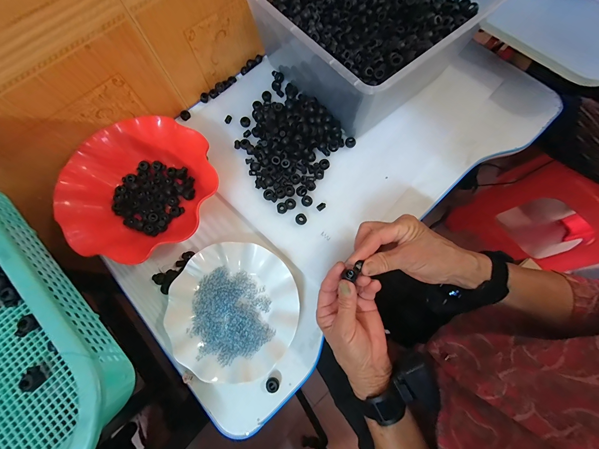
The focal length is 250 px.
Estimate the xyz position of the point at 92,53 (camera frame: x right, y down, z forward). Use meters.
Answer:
(-0.268, -0.222, 0.328)

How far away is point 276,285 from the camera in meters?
0.375

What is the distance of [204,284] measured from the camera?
375mm

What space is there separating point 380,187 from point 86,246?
0.447 meters

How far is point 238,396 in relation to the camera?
0.346 m

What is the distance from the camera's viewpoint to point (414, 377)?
294 millimetres

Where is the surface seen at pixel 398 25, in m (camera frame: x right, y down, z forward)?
(0.167, -0.336, 0.427)

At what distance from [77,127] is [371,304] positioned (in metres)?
0.492

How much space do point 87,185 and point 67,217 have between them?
0.059m

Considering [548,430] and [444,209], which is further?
[444,209]

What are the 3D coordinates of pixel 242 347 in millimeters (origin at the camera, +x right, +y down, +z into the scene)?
(-78, 169, 348)

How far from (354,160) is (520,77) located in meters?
0.384

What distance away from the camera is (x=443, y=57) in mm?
475

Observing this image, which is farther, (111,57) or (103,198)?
(103,198)

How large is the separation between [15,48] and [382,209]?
1.626 feet

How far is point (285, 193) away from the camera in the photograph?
40.7 cm

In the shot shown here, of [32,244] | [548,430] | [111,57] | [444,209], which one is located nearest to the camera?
[548,430]

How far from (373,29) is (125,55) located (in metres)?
0.399

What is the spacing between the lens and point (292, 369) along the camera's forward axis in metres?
0.353

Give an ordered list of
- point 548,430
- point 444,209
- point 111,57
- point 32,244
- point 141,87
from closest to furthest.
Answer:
point 548,430
point 32,244
point 111,57
point 141,87
point 444,209

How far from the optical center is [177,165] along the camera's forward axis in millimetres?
435

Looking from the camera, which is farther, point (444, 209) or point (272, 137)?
point (444, 209)

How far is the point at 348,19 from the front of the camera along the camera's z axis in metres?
0.437
